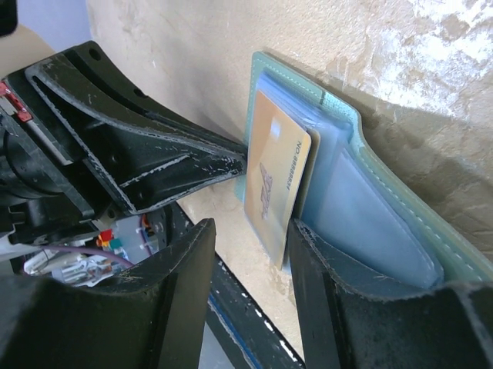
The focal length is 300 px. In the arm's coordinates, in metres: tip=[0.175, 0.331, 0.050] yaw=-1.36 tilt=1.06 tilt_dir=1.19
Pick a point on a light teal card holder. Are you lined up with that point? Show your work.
Light teal card holder: at (463, 263)
Going straight down, the gripper lands at: (274, 217)
Error right in the picture ≈ 0.082 m
Error up in the picture ≈ 0.015 m (measured parallel to the ground, though from here the point appears below the landing spot)
Picture right, in the arm's axes = (cos(yaw), sin(yaw)) = (cos(-1.36), sin(-1.36)) = (0.209, -0.978)
Picture up, in the arm's axes = (-sin(yaw), cos(yaw)) = (0.978, 0.209)
Move = error right × picture right + error up × picture up = 0.082 × (0.209, -0.978) + 0.015 × (0.978, 0.209) = (0.032, -0.077) m
New position = tip + move = (0.175, 0.331) + (0.032, -0.077) = (0.207, 0.254) m
Length of the move = √(0.032² + (-0.077)²) = 0.083 m
Lined up (within 0.02 m)? 0.083 ≥ 0.02, so no
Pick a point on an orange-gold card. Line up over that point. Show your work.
Orange-gold card: at (280, 142)
Going straight down, the gripper lands at: (274, 217)
Error right in the picture ≈ 0.002 m
Error up in the picture ≈ 0.041 m
Picture right, in the arm's axes = (cos(yaw), sin(yaw)) = (cos(-1.36), sin(-1.36)) = (0.209, -0.978)
Picture up, in the arm's axes = (-sin(yaw), cos(yaw)) = (0.978, 0.209)
Move = error right × picture right + error up × picture up = 0.002 × (0.209, -0.978) + 0.041 × (0.978, 0.209) = (0.041, 0.007) m
New position = tip + move = (0.175, 0.331) + (0.041, 0.007) = (0.216, 0.338) m
Length of the move = √(0.041² + 0.007²) = 0.042 m
Lined up before the move (within 0.02 m)? 0.042 ≥ 0.02, so no
